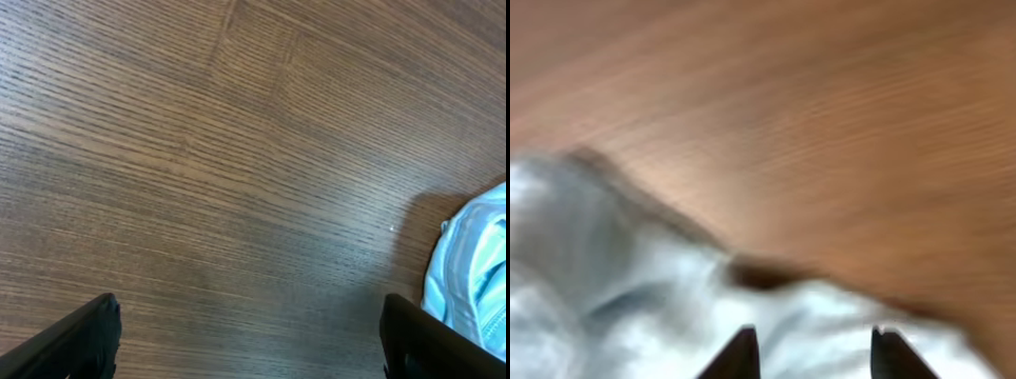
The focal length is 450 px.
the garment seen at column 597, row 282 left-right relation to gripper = left
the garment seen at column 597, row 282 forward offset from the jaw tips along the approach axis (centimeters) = 9.0
